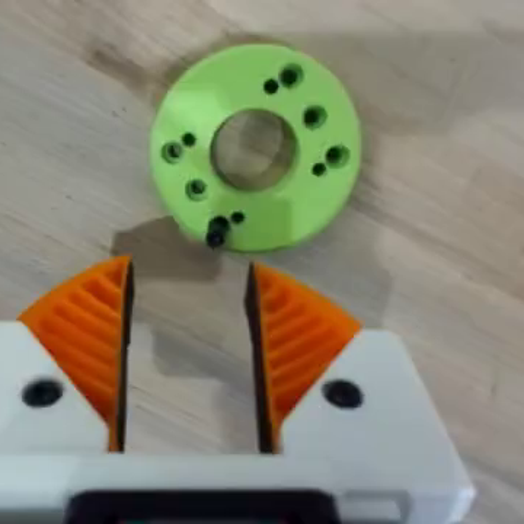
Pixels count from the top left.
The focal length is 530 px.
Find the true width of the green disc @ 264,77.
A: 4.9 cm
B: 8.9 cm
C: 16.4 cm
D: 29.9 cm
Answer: B
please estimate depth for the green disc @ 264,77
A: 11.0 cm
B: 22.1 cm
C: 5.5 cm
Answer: B
